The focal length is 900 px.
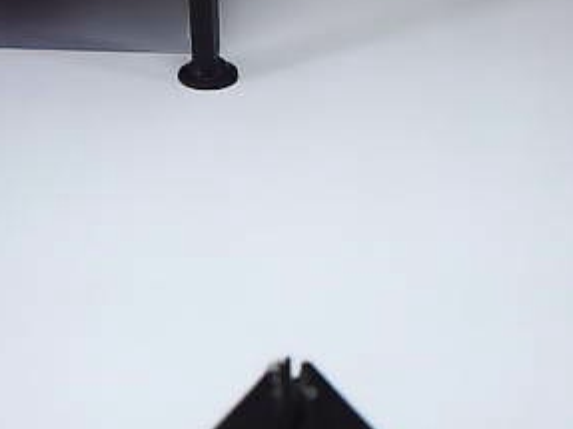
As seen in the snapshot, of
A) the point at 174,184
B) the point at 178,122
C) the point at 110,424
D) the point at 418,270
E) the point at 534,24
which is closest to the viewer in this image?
the point at 110,424

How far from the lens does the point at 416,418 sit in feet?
0.859

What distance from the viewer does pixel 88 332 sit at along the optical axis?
0.289 meters

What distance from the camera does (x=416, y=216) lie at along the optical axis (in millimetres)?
341

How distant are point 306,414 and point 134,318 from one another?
0.190 metres

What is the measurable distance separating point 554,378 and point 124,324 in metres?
0.135

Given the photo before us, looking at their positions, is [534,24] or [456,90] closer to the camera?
[456,90]

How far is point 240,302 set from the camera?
0.301 m

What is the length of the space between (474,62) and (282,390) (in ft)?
1.153

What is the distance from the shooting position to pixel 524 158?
374 mm

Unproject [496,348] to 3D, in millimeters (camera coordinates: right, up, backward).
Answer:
(66, -42, -285)

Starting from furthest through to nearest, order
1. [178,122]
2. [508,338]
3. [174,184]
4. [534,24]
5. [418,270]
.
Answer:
[534,24], [178,122], [174,184], [418,270], [508,338]

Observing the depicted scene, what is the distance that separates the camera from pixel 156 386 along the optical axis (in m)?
0.271

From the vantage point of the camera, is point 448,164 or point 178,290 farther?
point 448,164

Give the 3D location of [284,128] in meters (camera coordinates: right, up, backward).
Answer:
(-0.001, 0.037, -0.391)

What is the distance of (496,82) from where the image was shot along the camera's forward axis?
1.404 ft

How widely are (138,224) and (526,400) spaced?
15.1 cm

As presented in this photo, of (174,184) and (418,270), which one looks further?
(174,184)

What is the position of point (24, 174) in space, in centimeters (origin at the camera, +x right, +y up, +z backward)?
(-10.4, 1.6, -36.0)

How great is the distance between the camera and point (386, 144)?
38.2cm

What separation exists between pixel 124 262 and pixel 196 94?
0.123m

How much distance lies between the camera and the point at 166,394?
0.268 metres

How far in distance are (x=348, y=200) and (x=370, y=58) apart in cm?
12.2
